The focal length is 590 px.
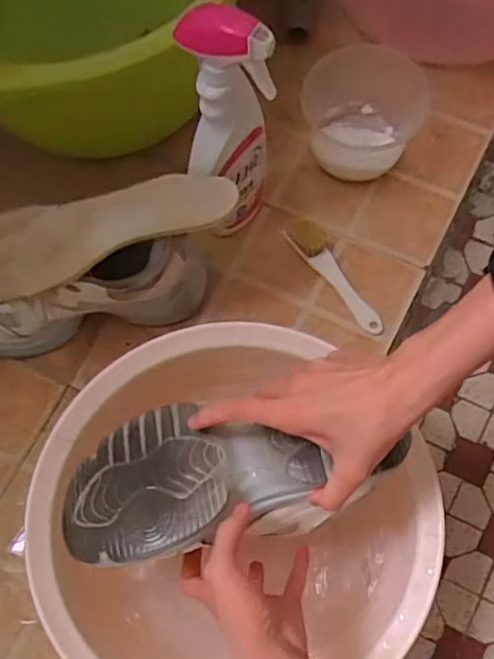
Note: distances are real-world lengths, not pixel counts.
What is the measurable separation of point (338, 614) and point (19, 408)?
401 mm

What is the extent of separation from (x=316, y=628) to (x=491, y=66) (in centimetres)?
69.5

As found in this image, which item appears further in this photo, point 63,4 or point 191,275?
point 63,4

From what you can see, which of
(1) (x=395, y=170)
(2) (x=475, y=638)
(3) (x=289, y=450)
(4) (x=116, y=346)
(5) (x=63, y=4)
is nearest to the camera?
(3) (x=289, y=450)

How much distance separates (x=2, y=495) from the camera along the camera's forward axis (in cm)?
58.8

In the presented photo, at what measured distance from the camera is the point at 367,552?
0.538 m

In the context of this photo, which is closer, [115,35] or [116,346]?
[116,346]

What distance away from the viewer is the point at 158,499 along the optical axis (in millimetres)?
429

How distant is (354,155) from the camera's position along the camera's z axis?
677 millimetres

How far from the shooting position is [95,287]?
58.1 centimetres

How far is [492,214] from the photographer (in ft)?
2.349

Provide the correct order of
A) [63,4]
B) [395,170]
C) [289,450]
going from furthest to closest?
[63,4] > [395,170] > [289,450]

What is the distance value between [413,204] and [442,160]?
73 millimetres

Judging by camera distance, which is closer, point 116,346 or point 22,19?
point 116,346

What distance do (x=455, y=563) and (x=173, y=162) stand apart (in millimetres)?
561

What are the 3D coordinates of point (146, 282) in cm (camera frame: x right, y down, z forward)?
(-9.9, -4.3, 59.6)

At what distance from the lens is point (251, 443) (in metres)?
0.444

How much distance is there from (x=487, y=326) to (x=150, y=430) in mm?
258

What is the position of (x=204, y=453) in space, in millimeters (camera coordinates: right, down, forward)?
(-33, 97, 445)

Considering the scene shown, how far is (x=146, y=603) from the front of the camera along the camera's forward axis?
21.72 inches

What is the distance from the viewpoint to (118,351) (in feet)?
2.187

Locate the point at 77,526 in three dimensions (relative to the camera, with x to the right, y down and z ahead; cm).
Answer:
(-13.3, 15.3, 43.8)

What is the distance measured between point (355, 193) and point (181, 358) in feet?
1.062
